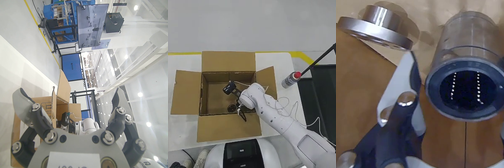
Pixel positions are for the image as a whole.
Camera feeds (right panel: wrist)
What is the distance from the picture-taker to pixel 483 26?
117mm

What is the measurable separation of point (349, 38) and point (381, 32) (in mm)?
67

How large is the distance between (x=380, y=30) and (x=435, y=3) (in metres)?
0.049

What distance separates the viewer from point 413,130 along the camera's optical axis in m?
0.094

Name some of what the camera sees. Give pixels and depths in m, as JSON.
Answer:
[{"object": "linear bearing", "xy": [467, 38], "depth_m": 0.104}]

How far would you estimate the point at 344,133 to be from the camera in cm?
14.3

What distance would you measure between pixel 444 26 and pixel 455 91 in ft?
0.204

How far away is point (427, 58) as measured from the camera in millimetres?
180

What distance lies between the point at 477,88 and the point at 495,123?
0.293 feet

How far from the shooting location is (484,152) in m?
0.172

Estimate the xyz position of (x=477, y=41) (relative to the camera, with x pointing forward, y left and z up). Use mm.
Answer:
(100, -32, 24)

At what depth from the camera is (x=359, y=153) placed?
0.282ft

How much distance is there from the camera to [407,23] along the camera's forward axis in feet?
0.524

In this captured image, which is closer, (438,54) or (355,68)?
(438,54)

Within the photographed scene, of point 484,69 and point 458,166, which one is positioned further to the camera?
point 458,166

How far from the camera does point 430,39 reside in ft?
0.542

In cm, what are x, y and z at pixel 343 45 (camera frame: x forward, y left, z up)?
(17.7, 6.7, 3.5)

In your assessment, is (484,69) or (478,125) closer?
(484,69)
